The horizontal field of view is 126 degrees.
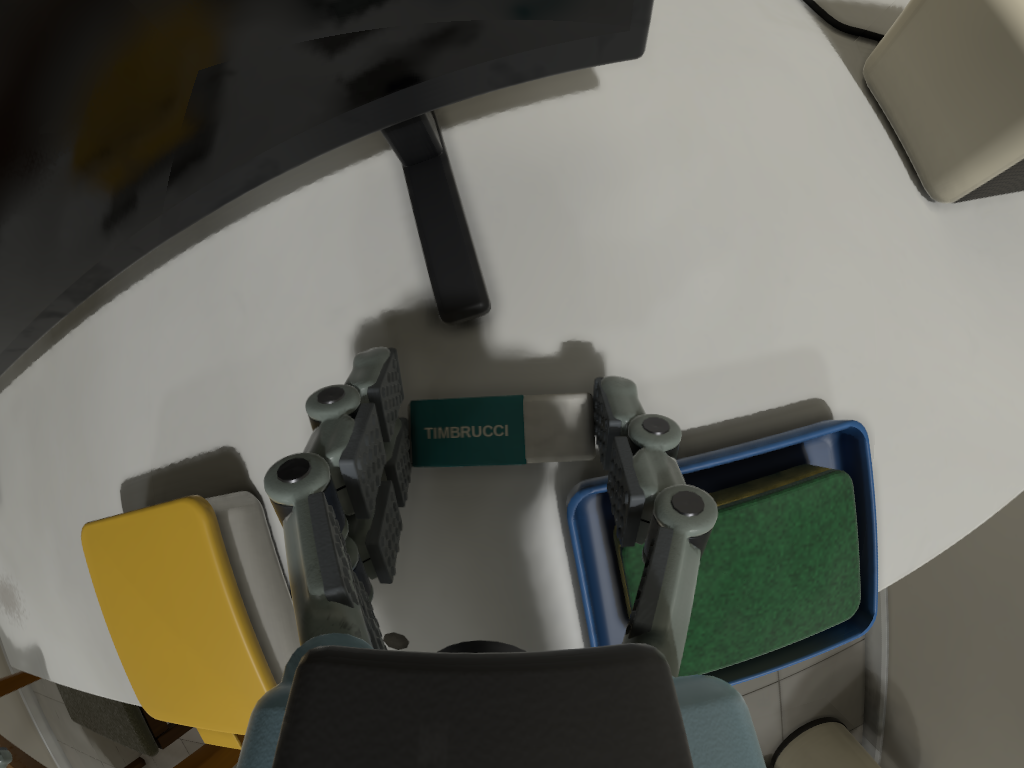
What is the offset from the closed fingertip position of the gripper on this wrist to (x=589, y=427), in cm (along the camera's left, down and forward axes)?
(-2.9, 0.4, 0.1)

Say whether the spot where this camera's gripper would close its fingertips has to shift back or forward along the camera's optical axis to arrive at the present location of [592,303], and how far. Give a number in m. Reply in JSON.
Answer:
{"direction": "forward", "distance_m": 0.046}

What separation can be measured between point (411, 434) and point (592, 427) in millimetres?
60

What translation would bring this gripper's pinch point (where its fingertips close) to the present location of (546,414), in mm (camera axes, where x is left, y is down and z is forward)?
(-15, -1, 2)

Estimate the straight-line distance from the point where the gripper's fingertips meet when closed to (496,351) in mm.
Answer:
55

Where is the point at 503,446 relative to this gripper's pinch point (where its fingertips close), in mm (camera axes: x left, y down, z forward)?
(-1, 10, 3)

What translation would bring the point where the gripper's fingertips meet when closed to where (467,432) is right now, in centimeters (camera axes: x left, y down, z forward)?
(1.0, 0.5, 0.4)

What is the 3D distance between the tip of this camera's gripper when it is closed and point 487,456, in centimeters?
1.4

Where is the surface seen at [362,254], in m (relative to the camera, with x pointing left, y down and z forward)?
(0.070, -0.061, 0.205)

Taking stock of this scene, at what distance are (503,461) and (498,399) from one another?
20mm

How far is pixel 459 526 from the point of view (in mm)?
191

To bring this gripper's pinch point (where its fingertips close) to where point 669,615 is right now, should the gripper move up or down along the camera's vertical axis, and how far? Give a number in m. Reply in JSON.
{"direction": "down", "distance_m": 0.031}

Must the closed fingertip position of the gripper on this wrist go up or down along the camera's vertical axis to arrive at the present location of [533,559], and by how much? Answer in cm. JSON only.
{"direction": "down", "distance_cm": 6.4}

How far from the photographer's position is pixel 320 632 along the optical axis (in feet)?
0.202

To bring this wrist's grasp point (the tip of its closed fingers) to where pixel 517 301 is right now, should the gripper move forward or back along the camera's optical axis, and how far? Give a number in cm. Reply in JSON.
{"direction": "forward", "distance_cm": 5.0}

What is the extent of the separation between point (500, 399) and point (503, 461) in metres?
0.020

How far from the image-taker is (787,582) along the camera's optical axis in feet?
0.459

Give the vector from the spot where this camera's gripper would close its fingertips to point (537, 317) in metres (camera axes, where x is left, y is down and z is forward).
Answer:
(-0.015, -0.038, 0.048)

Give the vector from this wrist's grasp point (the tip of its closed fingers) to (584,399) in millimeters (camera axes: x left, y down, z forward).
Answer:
(-27, -5, 2)

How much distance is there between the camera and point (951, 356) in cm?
16.8
